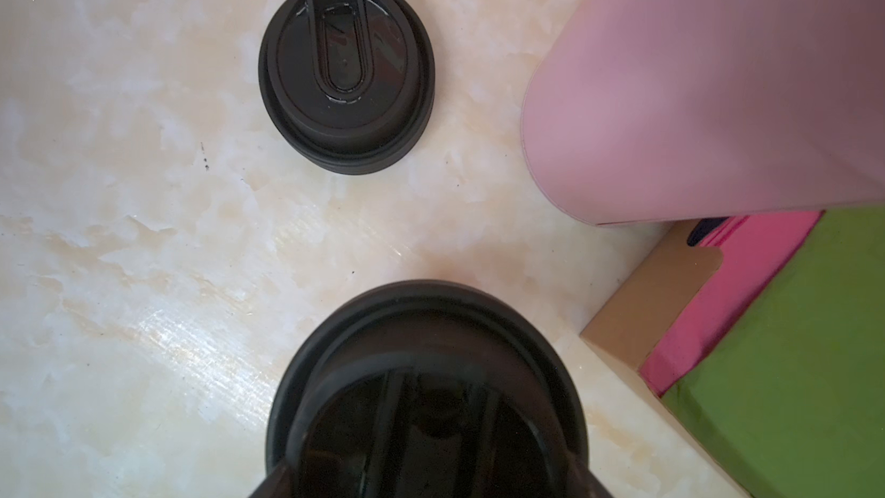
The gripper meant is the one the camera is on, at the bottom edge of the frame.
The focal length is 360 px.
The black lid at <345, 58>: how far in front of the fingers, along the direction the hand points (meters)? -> 0.130 m.
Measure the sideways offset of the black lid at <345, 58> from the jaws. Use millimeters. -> 39 mm to the left.
